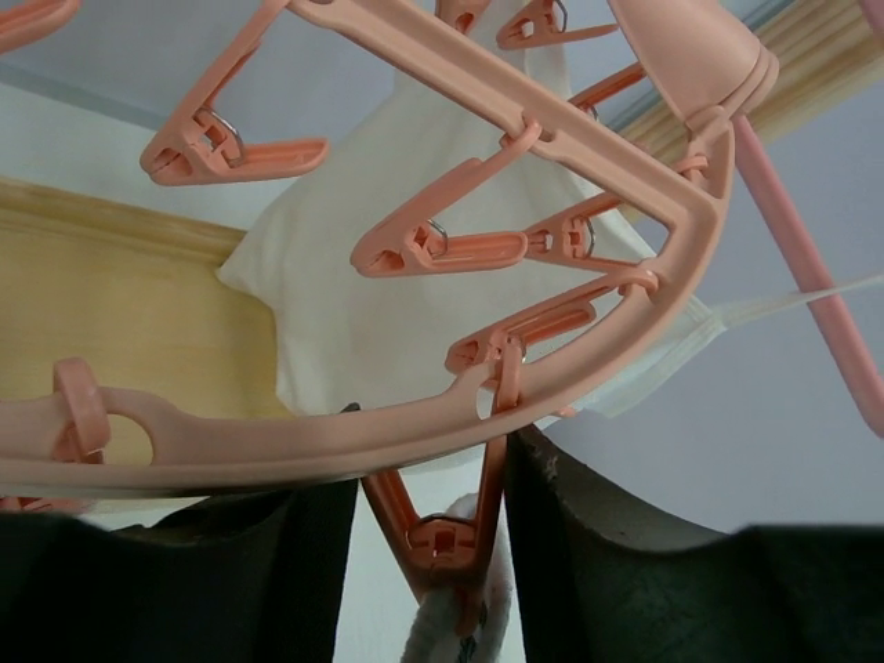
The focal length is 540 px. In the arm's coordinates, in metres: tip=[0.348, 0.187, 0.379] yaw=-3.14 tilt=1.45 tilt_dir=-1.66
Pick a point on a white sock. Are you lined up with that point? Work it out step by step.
White sock: at (434, 634)
Going straight down, the gripper lands at: (428, 409)
Gap right in the picture: about -0.006 m
Gap up in the picture: about -0.055 m
Picture right, in the arm's axes = (cos(yaw), sin(yaw)) = (cos(-3.14), sin(-3.14)) = (-1.000, -0.002)
Picture up, in the arm's axes = (-sin(yaw), cos(yaw)) = (0.002, -1.000)
Move = gap right * picture right + gap up * picture up = -0.006 * (-1.000, -0.002) + (-0.055) * (0.002, -1.000) = (0.006, 0.055) m
Target = tip + move = (0.348, 0.187) + (0.006, 0.055) = (0.354, 0.242) m
Distance to move = sqrt(0.006^2 + 0.055^2) = 0.055 m
Lined up (within 0.02 m)? 0.055 >= 0.02, so no
